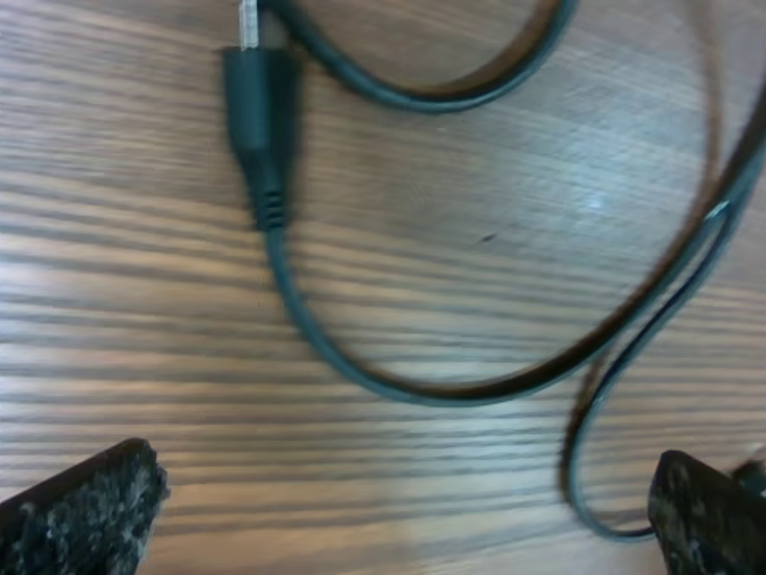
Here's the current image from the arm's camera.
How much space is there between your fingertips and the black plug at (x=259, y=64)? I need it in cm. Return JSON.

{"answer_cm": 8.8}

